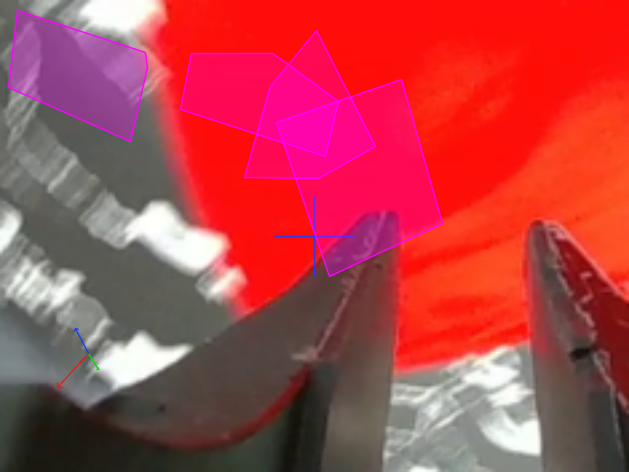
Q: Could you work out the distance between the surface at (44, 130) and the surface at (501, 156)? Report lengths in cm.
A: 14.9 cm
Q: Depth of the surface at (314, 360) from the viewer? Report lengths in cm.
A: 9.1 cm
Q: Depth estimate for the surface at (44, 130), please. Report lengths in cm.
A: 31.7 cm
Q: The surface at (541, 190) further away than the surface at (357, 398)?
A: yes
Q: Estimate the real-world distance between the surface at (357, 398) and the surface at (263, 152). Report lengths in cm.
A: 19.9 cm
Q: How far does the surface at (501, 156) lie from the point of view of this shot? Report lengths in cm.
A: 26.9 cm
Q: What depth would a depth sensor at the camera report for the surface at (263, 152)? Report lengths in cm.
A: 29.4 cm
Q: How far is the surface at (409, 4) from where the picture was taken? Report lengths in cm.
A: 25.7 cm
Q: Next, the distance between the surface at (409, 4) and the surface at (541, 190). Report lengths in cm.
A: 6.7 cm
